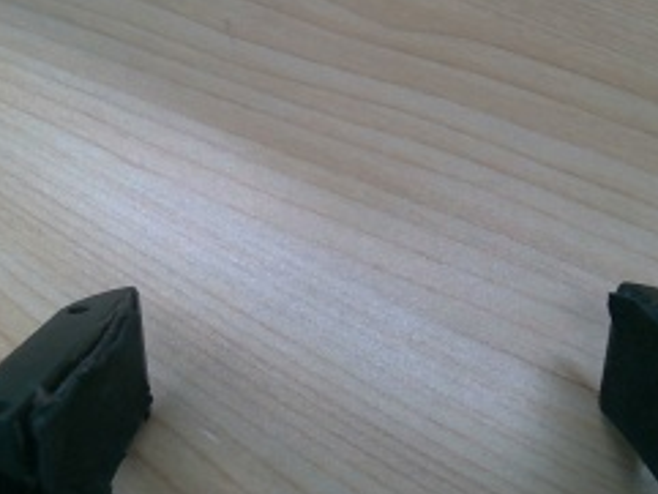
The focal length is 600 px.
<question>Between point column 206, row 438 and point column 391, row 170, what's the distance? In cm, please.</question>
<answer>about 6.7 centimeters</answer>
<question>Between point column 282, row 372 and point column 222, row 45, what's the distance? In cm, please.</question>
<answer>about 8.7 centimeters</answer>
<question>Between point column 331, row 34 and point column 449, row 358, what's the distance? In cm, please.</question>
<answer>about 8.9 centimeters</answer>
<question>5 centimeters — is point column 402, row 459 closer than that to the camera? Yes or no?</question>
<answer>no</answer>
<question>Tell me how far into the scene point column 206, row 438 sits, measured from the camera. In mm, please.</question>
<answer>about 100 millimeters</answer>
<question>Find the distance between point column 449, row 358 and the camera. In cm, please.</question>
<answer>about 10.7 centimeters</answer>
